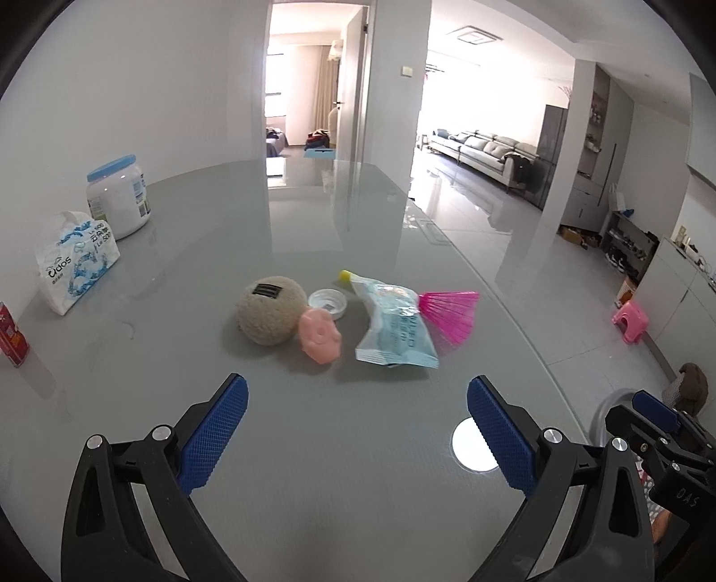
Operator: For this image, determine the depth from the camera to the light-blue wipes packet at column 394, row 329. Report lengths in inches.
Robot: 9.2 inches
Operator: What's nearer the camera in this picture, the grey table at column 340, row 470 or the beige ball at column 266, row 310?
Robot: the grey table
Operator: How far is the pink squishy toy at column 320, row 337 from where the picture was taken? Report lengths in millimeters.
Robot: 226 millimeters
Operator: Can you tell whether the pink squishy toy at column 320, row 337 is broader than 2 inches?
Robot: nope
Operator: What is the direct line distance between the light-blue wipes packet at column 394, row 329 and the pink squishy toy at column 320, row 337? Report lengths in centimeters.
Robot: 6.3 centimeters
